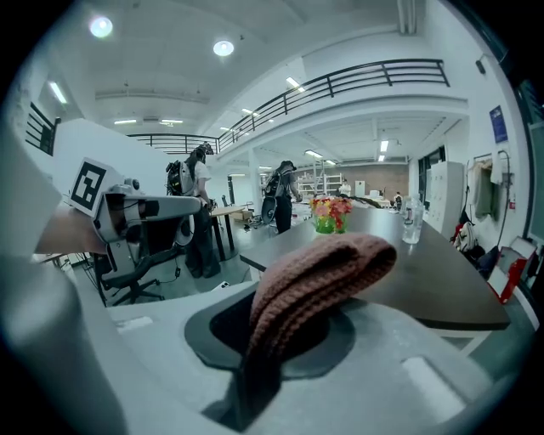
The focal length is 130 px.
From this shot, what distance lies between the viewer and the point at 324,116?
2.294m

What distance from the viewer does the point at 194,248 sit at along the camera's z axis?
4.690ft

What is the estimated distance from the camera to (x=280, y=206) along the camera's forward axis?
2093 millimetres

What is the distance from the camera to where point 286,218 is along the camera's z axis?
86.06 inches

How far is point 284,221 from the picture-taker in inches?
86.81

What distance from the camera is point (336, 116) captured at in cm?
214.3

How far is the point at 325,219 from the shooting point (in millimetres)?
379
